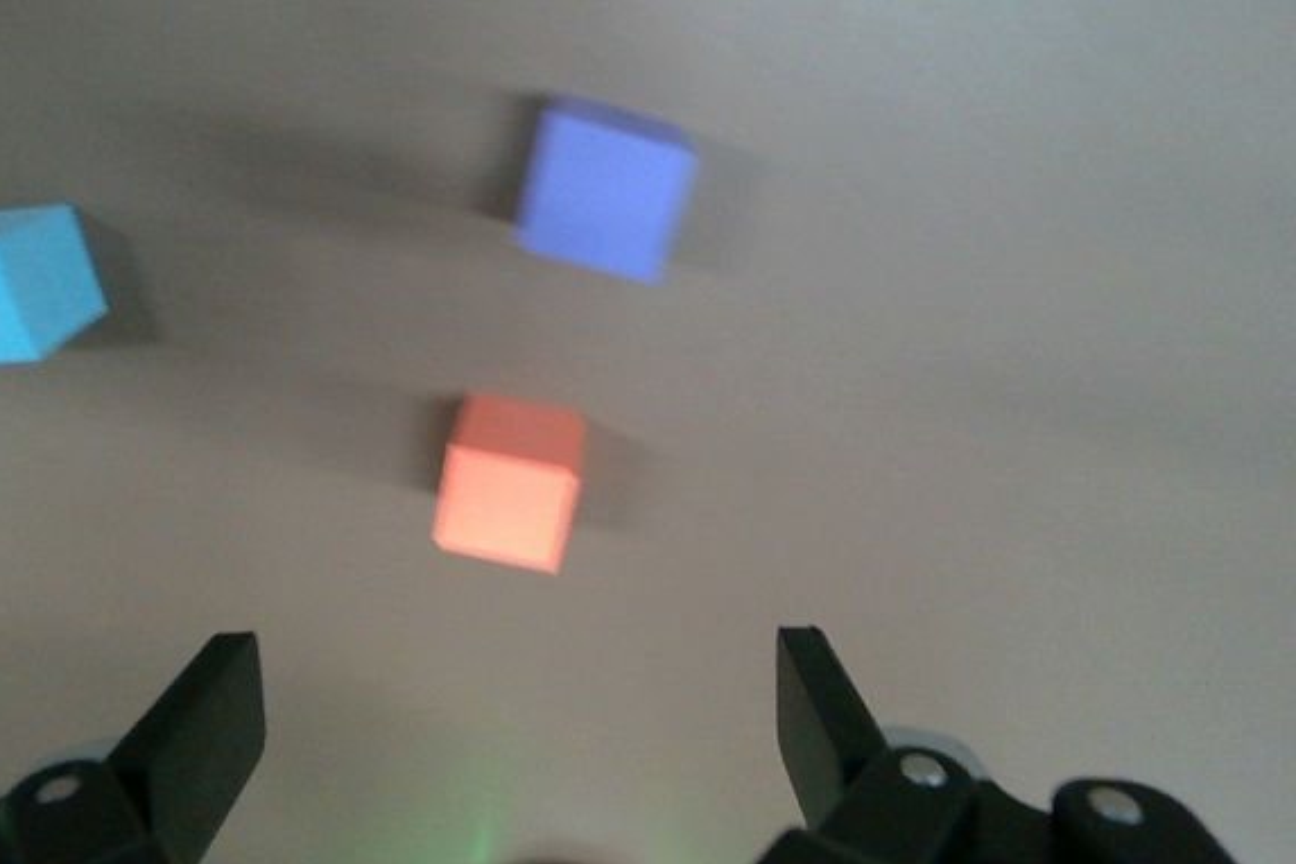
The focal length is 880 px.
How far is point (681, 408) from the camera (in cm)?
47.5
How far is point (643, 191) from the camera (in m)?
0.367
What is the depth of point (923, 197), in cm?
42.1
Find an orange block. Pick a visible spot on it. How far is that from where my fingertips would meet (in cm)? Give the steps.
Where the fingertips would meet: at (520, 645), depth ≈ 16.4 cm
Orange block: at (514, 453), depth ≈ 43.1 cm
Ahead = object depth - fingertip depth = 43.1 - 16.4 = 26.7 cm
Right of the fingertips ≈ -2.0 cm
Down from the fingertips ≈ 0.2 cm
Total distance = √(ahead² + right² + down²) = √(26.7² + (-2.0)² + 0.2²) = 26.8 cm
